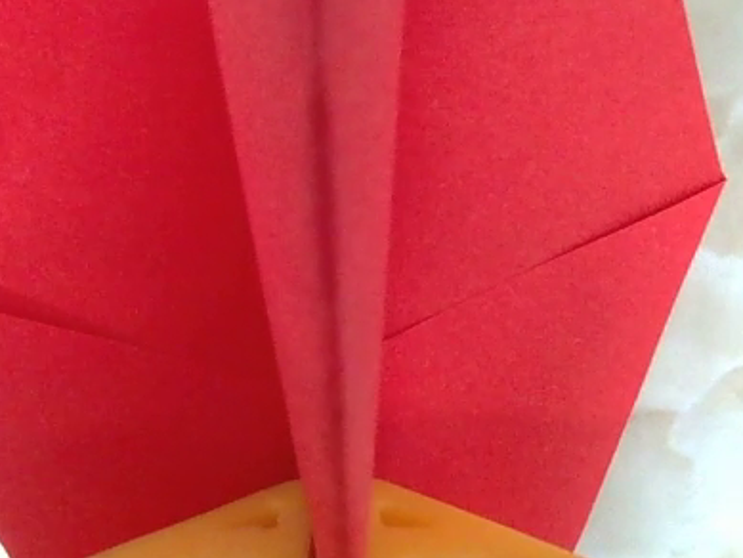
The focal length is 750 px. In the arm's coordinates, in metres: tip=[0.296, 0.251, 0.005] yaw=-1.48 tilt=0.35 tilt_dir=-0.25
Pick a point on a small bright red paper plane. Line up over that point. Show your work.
Small bright red paper plane: at (81, 184)
Going straight down, the gripper lands at: (334, 513)
Gap right in the image: about -0.028 m
Gap up in the image: about 0.041 m
Image right, in the arm's axes = (cos(yaw), sin(yaw)) = (cos(-1.48), sin(-1.48)) = (0.091, -0.996)
Image up, in the arm's axes = (-sin(yaw), cos(yaw)) = (0.996, 0.091)
Move = gap right * image right + gap up * image up = -0.028 * (0.091, -0.996) + 0.041 * (0.996, 0.091) = (0.038, 0.032) m
Goal = tip + move = (0.296, 0.251) + (0.038, 0.032) = (0.334, 0.283) m
Distance to move = sqrt(0.038^2 + 0.032^2) = 0.050 m
Already lined up (within 0.02 m)? 0.050 >= 0.02, so no
